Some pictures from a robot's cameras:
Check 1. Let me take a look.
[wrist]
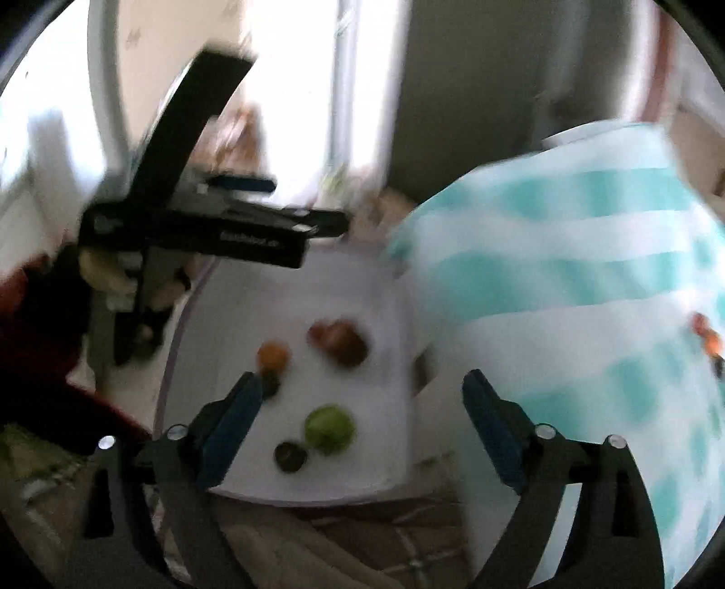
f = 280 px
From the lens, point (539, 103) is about 44 cm away.
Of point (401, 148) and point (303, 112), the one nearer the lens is point (401, 148).
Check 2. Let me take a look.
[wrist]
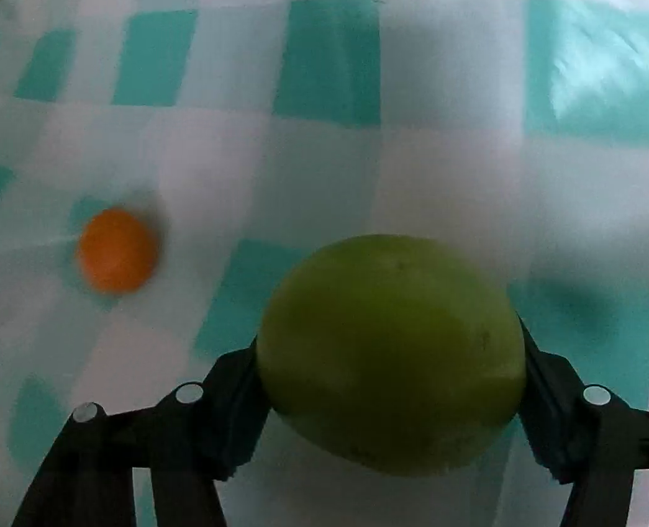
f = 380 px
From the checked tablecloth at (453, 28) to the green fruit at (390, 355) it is 13 cm.
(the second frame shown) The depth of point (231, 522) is 11 cm.
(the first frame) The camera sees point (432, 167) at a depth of 86 cm.
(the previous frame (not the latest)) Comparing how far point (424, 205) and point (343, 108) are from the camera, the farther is point (343, 108).
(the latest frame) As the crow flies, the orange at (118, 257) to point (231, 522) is 12 cm.
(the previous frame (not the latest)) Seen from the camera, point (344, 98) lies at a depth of 101 cm.
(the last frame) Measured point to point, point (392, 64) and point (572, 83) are 7 cm apart.
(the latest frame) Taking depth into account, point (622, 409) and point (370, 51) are 15 cm apart.
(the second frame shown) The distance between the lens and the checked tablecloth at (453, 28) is 12 cm.
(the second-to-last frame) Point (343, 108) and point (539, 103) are 89 cm apart.
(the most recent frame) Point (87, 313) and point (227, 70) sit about 15 cm from each other.
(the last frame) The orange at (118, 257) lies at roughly 15 cm from the camera.
